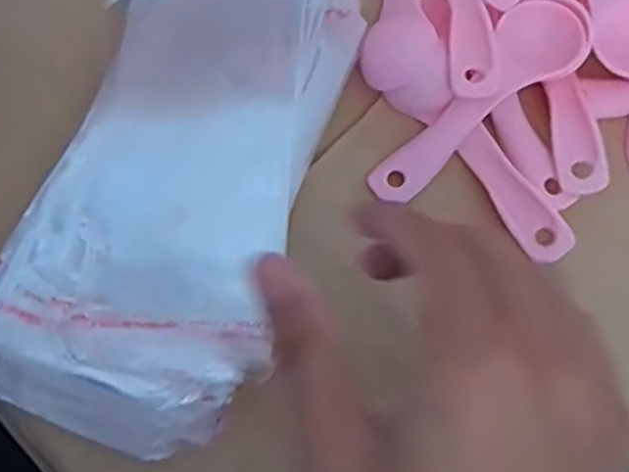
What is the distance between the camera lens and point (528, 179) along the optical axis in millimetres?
305

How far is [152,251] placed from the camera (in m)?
0.262

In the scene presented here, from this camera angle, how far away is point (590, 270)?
1.033ft

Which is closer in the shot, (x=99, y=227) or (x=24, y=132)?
(x=99, y=227)

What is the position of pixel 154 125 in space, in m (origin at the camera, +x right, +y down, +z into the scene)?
(-0.065, -0.044, 0.278)

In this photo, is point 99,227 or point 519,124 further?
point 519,124

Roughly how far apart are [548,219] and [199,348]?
0.506 feet

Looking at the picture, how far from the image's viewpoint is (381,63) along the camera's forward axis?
0.991 ft

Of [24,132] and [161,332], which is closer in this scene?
[161,332]

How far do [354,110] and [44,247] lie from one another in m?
0.141

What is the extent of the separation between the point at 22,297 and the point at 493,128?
0.202m

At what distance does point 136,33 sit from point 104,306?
0.117m

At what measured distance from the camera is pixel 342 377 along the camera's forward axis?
199 mm

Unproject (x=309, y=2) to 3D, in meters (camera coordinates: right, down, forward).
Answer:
(-0.002, -0.099, 0.290)

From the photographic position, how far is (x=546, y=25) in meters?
0.300

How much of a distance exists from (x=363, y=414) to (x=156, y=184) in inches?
4.90

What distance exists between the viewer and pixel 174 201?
0.885 ft

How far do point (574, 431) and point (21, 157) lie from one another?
9.30 inches

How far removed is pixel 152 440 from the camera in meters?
0.264

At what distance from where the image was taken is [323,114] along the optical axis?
28.9 centimetres

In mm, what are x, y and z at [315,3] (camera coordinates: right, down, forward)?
(1, -98, 291)
